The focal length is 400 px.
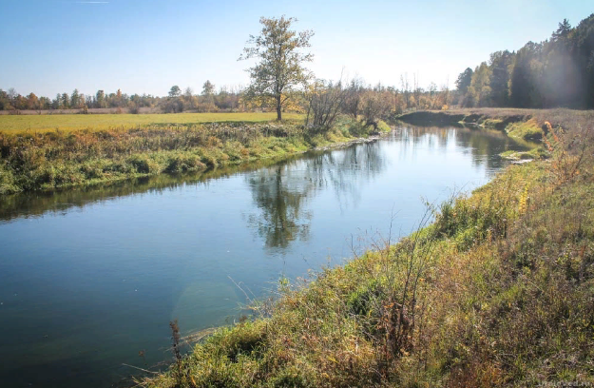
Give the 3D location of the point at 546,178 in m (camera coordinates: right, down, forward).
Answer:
(7.90, -0.50, 12.70)

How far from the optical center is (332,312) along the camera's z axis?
19.7 feet

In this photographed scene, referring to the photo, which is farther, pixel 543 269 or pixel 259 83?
pixel 259 83

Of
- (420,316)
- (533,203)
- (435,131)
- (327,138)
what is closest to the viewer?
(420,316)

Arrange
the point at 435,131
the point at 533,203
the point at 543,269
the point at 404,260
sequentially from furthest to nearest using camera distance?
1. the point at 435,131
2. the point at 533,203
3. the point at 404,260
4. the point at 543,269

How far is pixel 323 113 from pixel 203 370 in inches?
1288

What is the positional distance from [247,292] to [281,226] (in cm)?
431

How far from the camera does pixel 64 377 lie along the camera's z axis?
5.53 metres

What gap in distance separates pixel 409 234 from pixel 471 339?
6492mm

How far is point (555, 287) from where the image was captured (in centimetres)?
500

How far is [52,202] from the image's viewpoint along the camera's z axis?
15.3 metres

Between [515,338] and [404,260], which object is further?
[404,260]

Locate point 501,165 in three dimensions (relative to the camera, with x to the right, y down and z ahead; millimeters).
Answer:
(10859, -1490, 21344)

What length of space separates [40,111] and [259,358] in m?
52.1

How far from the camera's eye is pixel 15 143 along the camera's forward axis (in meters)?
18.2

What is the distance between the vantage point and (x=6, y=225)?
486 inches

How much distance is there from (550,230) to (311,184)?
11.9 metres

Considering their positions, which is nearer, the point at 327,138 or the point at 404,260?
the point at 404,260

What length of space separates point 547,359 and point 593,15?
219 ft

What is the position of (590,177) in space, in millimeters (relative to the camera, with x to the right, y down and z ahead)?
(7358, -417, 10062)

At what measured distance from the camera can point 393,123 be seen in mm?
65125

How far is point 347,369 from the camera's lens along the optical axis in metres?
4.34

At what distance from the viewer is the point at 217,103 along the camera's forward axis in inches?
2746
